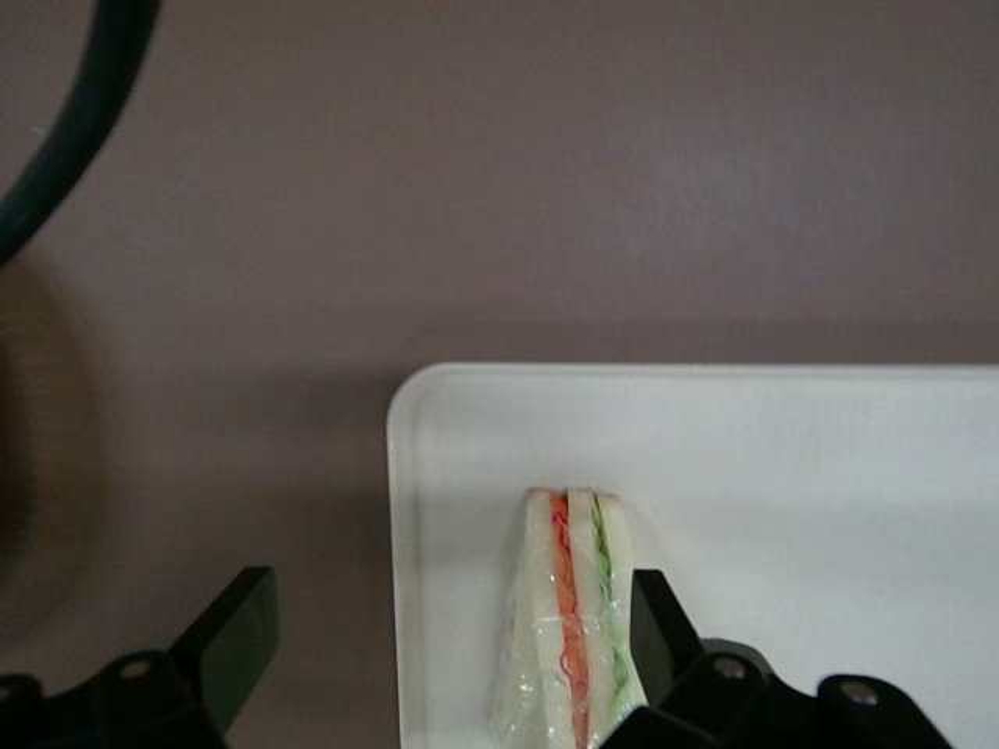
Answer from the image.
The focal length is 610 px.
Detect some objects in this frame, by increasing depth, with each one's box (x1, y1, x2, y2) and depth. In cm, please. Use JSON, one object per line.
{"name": "wrapped sandwich", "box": [495, 490, 645, 749], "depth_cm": 25.2}
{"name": "white tray", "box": [389, 365, 999, 749], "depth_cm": 29.5}

